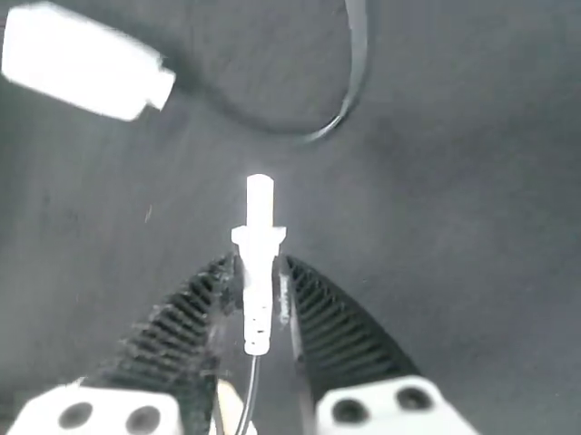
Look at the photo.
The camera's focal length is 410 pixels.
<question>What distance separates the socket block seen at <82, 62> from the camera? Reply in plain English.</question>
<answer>Looking through the camera, the socket block seen at <82, 62> is about 16.3 centimetres away.</answer>
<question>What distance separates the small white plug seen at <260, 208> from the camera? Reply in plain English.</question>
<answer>Looking through the camera, the small white plug seen at <260, 208> is about 11.9 centimetres away.</answer>
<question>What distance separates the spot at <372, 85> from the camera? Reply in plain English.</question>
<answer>Looking through the camera, the spot at <372, 85> is about 17.1 centimetres away.</answer>
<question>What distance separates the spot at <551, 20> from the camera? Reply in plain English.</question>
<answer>Looking through the camera, the spot at <551, 20> is about 15.7 centimetres away.</answer>
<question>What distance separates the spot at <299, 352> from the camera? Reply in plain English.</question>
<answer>Looking through the camera, the spot at <299, 352> is about 9.6 centimetres away.</answer>
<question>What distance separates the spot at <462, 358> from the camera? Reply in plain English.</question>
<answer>Looking through the camera, the spot at <462, 358> is about 23.9 centimetres away.</answer>
